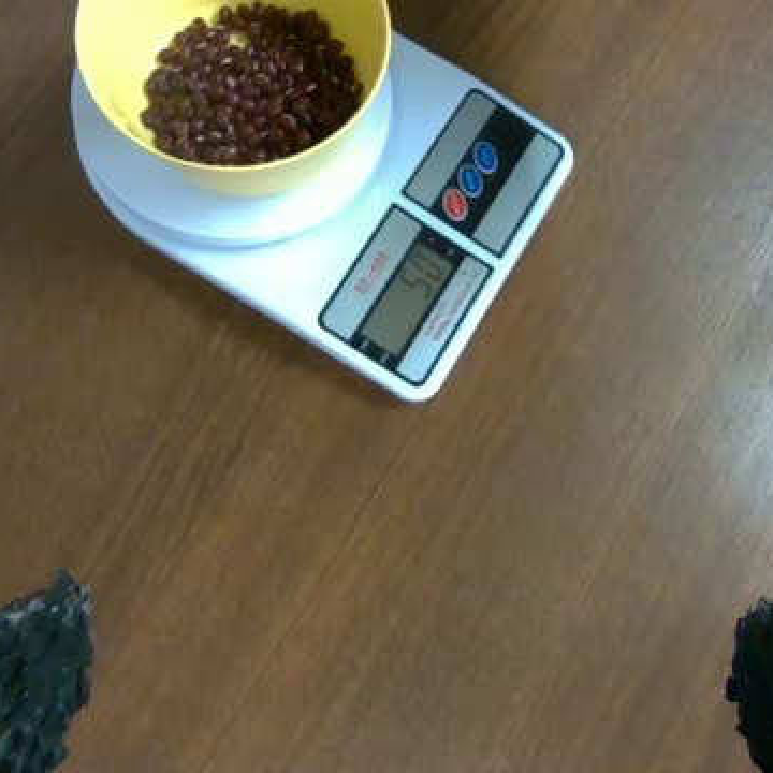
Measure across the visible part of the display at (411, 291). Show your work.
True span ≈ 5.0 cm
Edge pixels: (378, 345), (436, 254)
Span in the image = √((436 − 378)² + (345 − 254)²) = 108 px
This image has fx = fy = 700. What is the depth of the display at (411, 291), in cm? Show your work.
Depth = focal length × true span ÷ span in the image = 700 × 5.0 ÷ 108 = 32.4 cm
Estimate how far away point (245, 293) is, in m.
0.31
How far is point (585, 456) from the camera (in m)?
0.33
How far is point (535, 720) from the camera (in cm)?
30.4
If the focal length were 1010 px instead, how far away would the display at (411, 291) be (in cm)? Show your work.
Depth = focal length × true span ÷ span in the image = 1010 × 5.0 ÷ 108 = 46.8 cm
